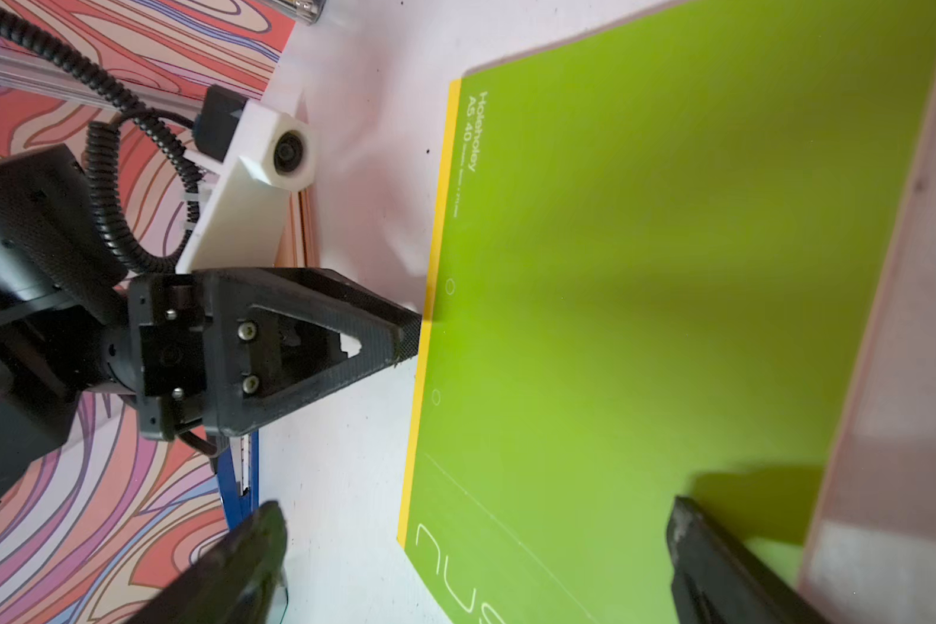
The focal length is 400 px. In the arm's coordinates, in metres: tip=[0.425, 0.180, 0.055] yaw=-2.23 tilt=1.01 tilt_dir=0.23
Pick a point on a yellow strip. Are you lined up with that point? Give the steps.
Yellow strip: at (454, 90)
Spot straight below the gripper: (592, 485)
Offset right in the picture ≈ -0.068 m
Offset up in the picture ≈ 0.148 m
Picture right, in the arm's axes = (cos(yaw), sin(yaw)) = (cos(-2.23), sin(-2.23)) = (-0.612, -0.790)
Picture up, in the arm's axes = (-sin(yaw), cos(yaw)) = (0.790, -0.612)
Move = offset right × picture right + offset up × picture up = -0.068 × (-0.612, -0.790) + 0.148 × (0.790, -0.612) = (0.159, -0.037) m
New position = tip + move = (0.425, 0.180) + (0.159, -0.037) = (0.584, 0.143) m
Length of the move = √(0.159² + (-0.037)²) = 0.163 m
Lined up (within 0.02 m)? 0.163 ≥ 0.02, so no
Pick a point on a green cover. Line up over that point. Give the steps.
Green cover: at (679, 161)
Spot straight below the gripper: (592, 485)
Offset right in the picture ≈ 0.033 m
Offset up in the picture ≈ 0.084 m
Picture right, in the arm's axes = (cos(yaw), sin(yaw)) = (cos(-2.23), sin(-2.23)) = (-0.612, -0.790)
Picture up, in the arm's axes = (-sin(yaw), cos(yaw)) = (0.790, -0.612)
Move = offset right × picture right + offset up × picture up = 0.033 × (-0.612, -0.790) + 0.084 × (0.790, -0.612) = (0.046, -0.077) m
New position = tip + move = (0.425, 0.180) + (0.046, -0.077) = (0.471, 0.103) m
Length of the move = √(0.046² + (-0.077)²) = 0.090 m
Lined up already (within 0.02 m)? 0.090 ≥ 0.02, so no
